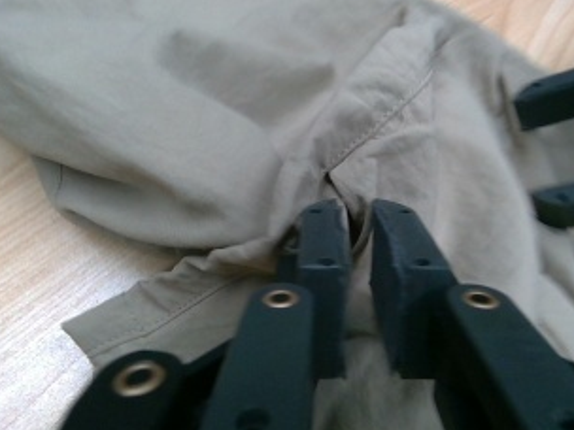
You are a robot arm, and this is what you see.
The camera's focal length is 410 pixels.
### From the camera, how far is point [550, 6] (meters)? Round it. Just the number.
0.26

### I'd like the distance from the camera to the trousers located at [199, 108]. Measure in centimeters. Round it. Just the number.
18

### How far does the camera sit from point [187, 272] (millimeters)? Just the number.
151

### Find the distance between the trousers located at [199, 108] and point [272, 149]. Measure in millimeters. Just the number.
36

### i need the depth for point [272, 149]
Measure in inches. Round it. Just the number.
7

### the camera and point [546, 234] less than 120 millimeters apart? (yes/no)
No

